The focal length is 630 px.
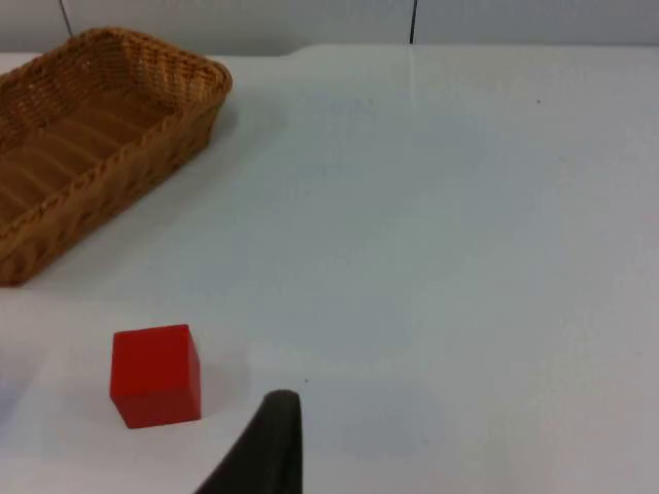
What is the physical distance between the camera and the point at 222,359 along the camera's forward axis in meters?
0.458

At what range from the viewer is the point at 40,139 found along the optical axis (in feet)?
1.973

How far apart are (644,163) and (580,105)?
99 mm

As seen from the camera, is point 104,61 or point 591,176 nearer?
point 591,176

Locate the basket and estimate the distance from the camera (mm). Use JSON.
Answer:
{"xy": [124, 171], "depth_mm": 514}

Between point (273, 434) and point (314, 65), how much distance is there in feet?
2.192

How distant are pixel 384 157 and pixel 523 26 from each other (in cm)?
26.5

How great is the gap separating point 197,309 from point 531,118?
0.393 metres

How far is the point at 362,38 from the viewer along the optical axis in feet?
2.425

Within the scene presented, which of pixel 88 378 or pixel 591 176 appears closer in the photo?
pixel 88 378

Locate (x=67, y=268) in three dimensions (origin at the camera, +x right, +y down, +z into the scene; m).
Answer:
(-0.213, 0.002, 0.517)

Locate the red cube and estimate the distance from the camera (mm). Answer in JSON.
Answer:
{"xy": [157, 377], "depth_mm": 393}

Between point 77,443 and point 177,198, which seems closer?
point 77,443

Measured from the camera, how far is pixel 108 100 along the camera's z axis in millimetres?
648

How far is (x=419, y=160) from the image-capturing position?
1.983 ft

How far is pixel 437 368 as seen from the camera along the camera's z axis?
1.481 feet

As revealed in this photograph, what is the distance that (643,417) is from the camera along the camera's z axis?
0.427 m

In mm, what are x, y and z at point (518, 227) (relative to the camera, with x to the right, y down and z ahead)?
(164, -32, 543)

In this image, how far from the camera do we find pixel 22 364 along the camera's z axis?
457mm
